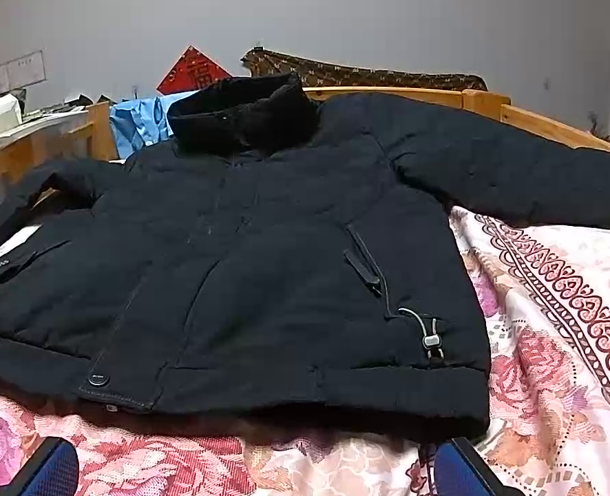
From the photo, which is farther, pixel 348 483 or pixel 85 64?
pixel 85 64

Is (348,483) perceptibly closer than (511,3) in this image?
Yes

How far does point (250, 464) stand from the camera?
0.693 ft

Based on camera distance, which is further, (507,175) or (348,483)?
(507,175)

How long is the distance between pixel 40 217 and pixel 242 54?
195.5 cm

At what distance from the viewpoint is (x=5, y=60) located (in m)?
2.017

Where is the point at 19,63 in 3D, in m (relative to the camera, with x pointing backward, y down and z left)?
(-2.045, -1.270, 1.726)

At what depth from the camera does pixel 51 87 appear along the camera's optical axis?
2.137m

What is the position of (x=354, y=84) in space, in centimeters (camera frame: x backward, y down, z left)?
(-227.1, -93.6, -29.2)

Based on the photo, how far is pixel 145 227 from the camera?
0.480m

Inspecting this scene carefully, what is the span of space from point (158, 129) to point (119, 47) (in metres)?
1.374

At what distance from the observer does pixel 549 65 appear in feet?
7.307

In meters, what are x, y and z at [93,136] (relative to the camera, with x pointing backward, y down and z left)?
(-1.202, -0.381, 0.657)

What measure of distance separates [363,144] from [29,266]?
1.550ft

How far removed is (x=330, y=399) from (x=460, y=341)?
10.4 centimetres

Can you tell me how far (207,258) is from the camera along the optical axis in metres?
0.392

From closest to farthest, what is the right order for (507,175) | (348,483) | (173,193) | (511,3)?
(348,483), (507,175), (173,193), (511,3)

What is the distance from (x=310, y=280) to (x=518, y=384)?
18.3cm

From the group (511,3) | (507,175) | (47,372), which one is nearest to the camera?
(47,372)

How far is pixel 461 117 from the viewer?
587mm

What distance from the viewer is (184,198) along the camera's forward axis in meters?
0.584

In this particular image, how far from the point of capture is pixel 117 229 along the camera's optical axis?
0.464 meters

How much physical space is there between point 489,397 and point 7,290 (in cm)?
39.0
